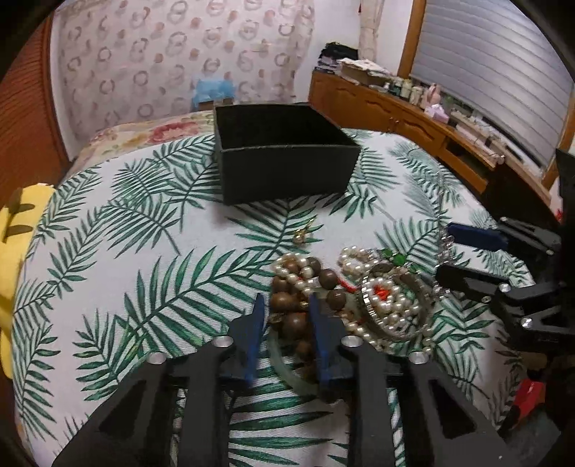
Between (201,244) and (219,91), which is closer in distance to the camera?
(201,244)

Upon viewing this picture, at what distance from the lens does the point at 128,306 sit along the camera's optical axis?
0.121 meters

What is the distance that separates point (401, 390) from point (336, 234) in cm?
14.1

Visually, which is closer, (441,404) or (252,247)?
(441,404)

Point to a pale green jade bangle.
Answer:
(287,363)

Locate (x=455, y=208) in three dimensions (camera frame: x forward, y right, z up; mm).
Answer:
(258, 252, 54)

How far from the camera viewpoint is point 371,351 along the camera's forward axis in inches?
2.76

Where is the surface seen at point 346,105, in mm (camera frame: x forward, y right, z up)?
(1535, 492, 1160)

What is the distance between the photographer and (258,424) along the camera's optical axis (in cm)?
9.1

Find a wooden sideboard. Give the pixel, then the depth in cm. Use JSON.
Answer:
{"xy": [413, 118], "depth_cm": 106.5}

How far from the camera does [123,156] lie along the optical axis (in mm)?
234

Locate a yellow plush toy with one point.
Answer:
(18, 244)

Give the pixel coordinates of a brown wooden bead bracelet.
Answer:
[293,301]

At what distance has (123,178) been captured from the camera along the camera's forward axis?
0.668 ft

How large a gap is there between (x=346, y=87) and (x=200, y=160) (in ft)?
5.962

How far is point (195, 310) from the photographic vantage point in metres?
0.130

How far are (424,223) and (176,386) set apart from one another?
0.264 m

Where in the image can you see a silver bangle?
(399, 323)

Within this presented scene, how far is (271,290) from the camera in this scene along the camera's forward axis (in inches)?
5.81

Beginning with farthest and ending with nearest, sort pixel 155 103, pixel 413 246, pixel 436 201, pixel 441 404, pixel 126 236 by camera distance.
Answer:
pixel 155 103 > pixel 436 201 > pixel 413 246 > pixel 126 236 > pixel 441 404

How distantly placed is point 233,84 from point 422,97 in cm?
158.5

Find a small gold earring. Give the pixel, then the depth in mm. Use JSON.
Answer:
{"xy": [300, 235], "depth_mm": 172}

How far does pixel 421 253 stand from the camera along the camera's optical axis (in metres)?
0.188
